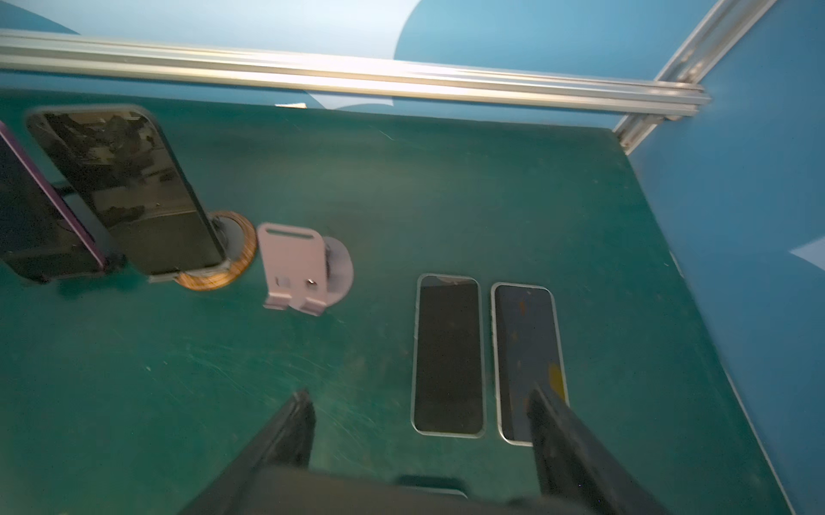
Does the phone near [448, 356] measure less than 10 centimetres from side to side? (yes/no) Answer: Yes.
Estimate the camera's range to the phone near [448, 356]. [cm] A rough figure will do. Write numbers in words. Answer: Thirty centimetres.
